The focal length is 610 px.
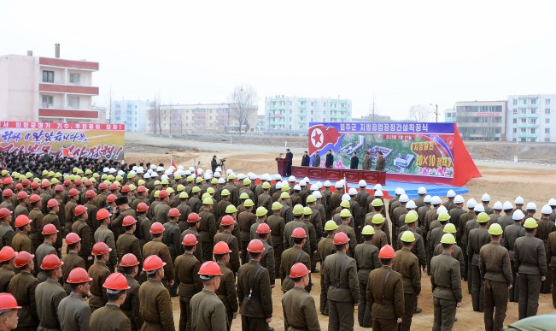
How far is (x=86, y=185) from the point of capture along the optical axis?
60.7 ft

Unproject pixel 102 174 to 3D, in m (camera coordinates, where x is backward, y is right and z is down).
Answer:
(-22.68, -6.36, 0.34)

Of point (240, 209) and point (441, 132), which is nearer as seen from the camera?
point (240, 209)

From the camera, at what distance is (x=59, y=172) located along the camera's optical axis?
76.9 ft

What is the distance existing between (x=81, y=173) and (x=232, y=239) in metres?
13.6

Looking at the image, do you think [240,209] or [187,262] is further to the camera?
[240,209]

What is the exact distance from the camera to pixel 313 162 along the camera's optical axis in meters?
29.5

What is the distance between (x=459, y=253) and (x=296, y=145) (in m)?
67.5

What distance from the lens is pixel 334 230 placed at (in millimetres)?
10512

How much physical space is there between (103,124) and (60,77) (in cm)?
2035

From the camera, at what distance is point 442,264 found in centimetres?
886

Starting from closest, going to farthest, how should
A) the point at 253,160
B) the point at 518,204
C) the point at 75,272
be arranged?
the point at 75,272 → the point at 518,204 → the point at 253,160

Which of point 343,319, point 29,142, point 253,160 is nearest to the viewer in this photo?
point 343,319

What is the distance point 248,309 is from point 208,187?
9.64 m

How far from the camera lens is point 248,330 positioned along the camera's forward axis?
26.8 ft

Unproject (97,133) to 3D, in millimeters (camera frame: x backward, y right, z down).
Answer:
(-40715, -11702, -2064)

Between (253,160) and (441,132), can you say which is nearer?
(441,132)

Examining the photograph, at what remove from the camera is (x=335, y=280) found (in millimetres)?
8874

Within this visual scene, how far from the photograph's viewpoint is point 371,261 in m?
9.76

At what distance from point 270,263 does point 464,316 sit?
387 cm

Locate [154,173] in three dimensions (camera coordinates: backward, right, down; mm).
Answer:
(-21058, -4180, 261)

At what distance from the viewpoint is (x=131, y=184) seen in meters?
18.1

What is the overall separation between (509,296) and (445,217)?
230 centimetres
